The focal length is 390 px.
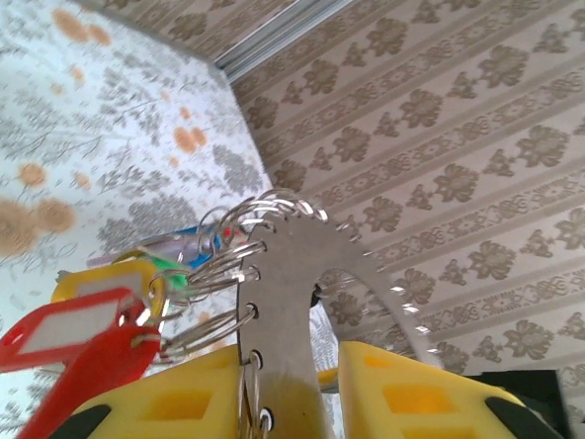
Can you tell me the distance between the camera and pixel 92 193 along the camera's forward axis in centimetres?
36.4

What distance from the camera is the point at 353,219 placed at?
727mm

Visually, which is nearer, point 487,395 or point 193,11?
point 487,395

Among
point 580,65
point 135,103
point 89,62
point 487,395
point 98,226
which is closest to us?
point 487,395

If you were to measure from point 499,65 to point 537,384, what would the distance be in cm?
55.1

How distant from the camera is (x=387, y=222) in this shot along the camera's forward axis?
702 millimetres

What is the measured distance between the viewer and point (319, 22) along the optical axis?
2.354ft

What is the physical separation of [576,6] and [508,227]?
1.122 ft

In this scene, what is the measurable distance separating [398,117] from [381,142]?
5.2 centimetres

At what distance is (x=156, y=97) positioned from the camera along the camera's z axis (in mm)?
518

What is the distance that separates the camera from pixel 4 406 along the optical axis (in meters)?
0.241

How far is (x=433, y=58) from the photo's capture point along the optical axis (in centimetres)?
64.8

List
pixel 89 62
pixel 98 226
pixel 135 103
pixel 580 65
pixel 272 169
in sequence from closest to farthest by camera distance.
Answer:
pixel 98 226, pixel 89 62, pixel 135 103, pixel 580 65, pixel 272 169

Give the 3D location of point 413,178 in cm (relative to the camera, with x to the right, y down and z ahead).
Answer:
(21.3, -7.2, 67.8)

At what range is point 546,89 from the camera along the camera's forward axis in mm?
591

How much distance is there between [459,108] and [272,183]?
37.0cm

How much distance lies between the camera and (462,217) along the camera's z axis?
654mm

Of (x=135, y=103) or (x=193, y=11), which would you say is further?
(x=193, y=11)

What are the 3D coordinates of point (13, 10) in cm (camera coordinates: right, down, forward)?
(-27.2, -20.4, 36.9)

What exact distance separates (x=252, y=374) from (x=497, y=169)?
2.156ft

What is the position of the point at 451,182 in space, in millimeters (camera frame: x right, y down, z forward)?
(270, -63, 655)

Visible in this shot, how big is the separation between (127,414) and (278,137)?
73.9cm
